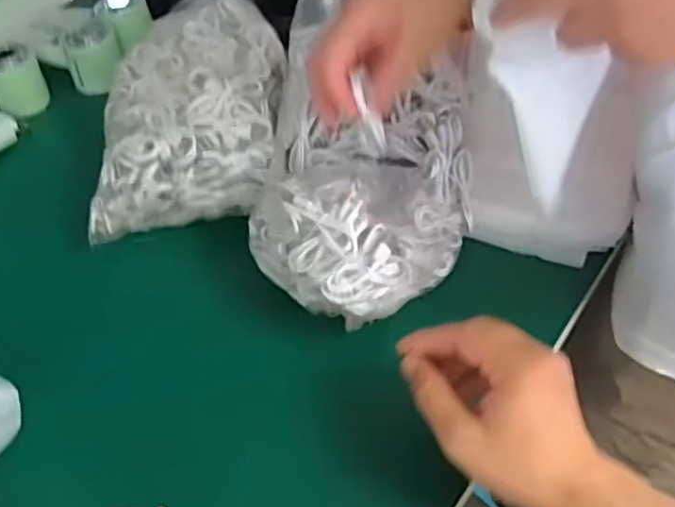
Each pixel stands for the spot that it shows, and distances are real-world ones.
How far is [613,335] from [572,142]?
17.2 cm

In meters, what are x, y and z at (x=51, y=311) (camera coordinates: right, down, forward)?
(-0.334, 0.067, 0.751)

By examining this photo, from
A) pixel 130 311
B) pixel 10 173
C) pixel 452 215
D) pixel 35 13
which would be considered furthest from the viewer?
pixel 35 13

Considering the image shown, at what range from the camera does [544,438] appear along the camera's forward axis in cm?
38.4

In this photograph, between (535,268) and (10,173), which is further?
(10,173)

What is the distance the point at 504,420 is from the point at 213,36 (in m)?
0.47

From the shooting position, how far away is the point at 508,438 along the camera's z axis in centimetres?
38.3

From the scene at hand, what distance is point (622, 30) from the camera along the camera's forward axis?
349mm

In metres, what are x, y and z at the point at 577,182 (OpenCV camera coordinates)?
(0.220, -0.063, 0.655)

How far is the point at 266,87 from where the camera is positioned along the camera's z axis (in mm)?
632

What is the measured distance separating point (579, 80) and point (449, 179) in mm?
152

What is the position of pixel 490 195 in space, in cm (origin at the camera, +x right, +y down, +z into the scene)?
(14.7, -5.4, 67.9)

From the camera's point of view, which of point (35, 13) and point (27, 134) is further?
point (35, 13)

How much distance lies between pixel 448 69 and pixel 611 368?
0.28m

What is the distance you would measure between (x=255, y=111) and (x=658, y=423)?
0.43m

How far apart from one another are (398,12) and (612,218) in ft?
0.94

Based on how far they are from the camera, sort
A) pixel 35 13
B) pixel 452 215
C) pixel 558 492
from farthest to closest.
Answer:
pixel 35 13
pixel 452 215
pixel 558 492

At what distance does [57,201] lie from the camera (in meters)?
0.78

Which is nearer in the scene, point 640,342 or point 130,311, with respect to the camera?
point 640,342

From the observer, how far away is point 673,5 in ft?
1.09

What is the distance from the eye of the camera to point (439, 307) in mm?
601

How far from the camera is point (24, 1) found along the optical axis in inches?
37.77

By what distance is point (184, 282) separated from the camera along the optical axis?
664 mm
